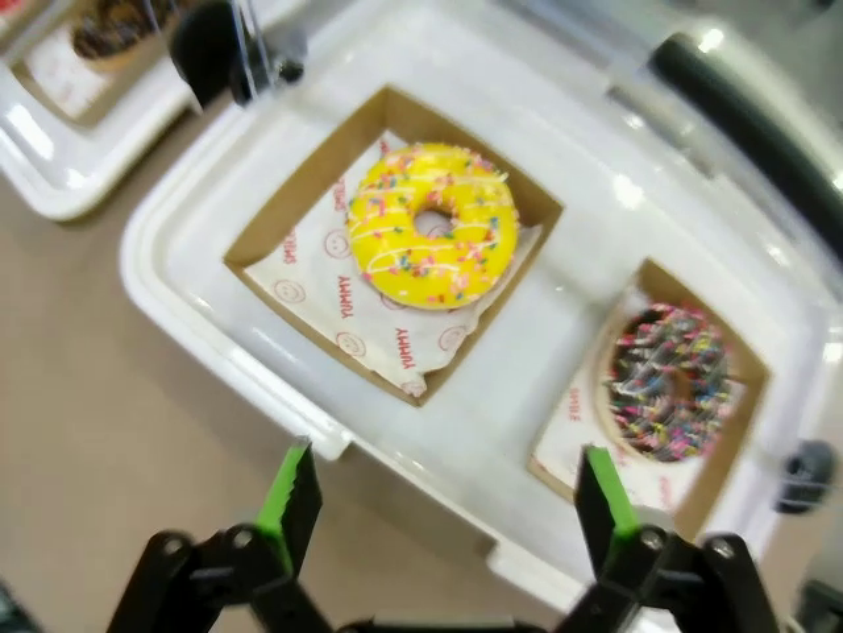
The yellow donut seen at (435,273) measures 0.09 m across.
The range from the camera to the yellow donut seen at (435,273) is 0.24 m.
